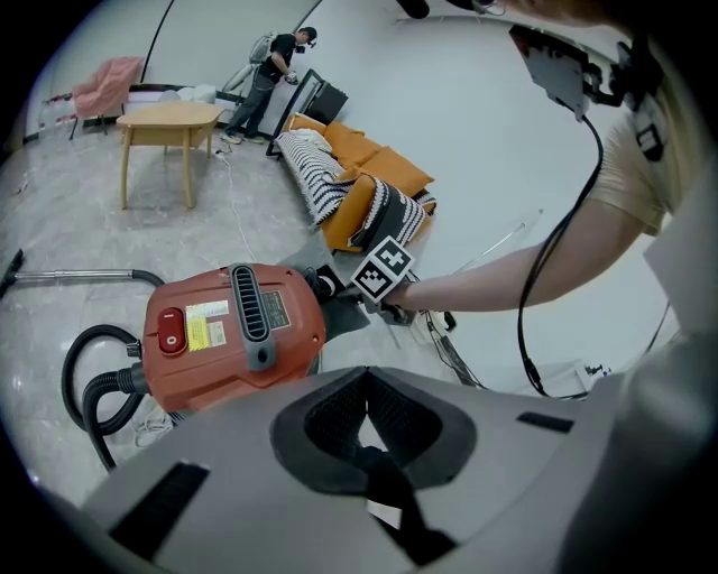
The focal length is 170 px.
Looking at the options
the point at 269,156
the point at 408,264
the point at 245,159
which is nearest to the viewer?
the point at 408,264

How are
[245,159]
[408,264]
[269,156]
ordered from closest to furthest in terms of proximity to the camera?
1. [408,264]
2. [245,159]
3. [269,156]

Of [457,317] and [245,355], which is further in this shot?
[457,317]

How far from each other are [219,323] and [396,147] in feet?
5.84

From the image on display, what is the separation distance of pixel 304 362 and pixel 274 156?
7.811 ft

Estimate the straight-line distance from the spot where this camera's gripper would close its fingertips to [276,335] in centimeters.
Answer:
16.1

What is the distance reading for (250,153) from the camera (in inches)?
53.85

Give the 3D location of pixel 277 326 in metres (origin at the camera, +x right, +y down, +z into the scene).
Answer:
(-0.120, 0.056, 0.219)

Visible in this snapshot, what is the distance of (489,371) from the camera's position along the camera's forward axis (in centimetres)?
96.3

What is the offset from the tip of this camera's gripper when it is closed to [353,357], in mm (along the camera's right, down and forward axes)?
(-53, 276, 651)

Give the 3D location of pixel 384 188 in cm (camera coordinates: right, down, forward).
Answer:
(9.2, -43.7, 69.5)

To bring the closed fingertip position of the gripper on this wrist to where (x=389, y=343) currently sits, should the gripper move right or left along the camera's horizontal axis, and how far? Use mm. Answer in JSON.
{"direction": "right", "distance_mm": 142}

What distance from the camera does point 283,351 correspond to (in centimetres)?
20.2

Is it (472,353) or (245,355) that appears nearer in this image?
(245,355)

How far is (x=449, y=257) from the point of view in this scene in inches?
44.00

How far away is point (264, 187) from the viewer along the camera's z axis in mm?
1136

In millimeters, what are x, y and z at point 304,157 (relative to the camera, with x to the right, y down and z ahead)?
(-425, -933, 1017)

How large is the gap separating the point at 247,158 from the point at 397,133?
1479 mm

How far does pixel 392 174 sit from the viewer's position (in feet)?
3.41

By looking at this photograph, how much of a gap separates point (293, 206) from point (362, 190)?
0.79 metres

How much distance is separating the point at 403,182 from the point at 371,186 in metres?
0.49

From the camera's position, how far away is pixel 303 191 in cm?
93.0

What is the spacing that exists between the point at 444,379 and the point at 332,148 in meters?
2.19

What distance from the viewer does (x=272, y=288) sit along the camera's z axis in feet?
0.81

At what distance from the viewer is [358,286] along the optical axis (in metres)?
0.30

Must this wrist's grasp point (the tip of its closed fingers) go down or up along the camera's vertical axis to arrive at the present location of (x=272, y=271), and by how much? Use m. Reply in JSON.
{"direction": "up", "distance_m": 0.078}

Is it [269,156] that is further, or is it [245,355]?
[269,156]
